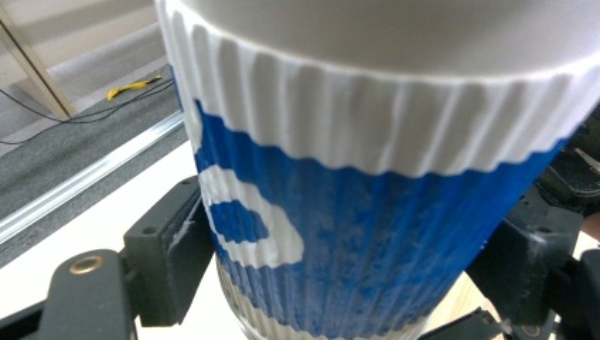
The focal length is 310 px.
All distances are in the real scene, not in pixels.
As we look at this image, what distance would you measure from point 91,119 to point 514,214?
1678 mm

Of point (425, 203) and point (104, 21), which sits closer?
point (425, 203)

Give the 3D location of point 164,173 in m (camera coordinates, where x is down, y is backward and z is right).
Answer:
(0.006, -0.476, -0.209)

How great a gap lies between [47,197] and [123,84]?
2.328ft

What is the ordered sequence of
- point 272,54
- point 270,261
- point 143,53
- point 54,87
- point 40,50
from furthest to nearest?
point 143,53
point 54,87
point 40,50
point 270,261
point 272,54

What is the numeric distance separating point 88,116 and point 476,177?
5.599 feet

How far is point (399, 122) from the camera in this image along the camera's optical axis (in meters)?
0.040

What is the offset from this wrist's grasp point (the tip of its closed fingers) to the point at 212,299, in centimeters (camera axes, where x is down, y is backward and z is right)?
(15.0, -25.4, -11.4)

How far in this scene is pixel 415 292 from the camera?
0.216ft

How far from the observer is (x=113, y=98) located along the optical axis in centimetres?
150.1

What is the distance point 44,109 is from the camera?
52.38 inches

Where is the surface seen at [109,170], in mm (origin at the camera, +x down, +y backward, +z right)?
(5, -1224, -760)

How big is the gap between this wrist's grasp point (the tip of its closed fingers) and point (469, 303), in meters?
0.373

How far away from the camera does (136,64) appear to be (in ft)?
5.519

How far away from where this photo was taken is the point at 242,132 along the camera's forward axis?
0.152 ft

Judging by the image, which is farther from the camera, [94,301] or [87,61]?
[87,61]

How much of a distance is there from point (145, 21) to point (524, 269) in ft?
5.945

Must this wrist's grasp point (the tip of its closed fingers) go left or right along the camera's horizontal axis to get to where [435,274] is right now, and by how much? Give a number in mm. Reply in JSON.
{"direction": "right", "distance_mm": 18}

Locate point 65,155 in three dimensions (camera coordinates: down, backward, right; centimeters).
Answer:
(-5.9, -125.5, -96.3)

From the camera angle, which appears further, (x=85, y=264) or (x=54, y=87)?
(x=54, y=87)

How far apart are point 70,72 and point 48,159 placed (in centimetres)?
58.1

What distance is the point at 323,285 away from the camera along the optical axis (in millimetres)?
62

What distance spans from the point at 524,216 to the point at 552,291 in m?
0.017

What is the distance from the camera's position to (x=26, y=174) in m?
1.179

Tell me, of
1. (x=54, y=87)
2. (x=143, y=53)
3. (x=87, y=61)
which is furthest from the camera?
(x=143, y=53)

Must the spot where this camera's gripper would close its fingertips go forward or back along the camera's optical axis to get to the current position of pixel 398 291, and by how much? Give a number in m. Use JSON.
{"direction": "back", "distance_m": 0.049}

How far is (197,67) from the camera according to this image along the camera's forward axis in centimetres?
4.4
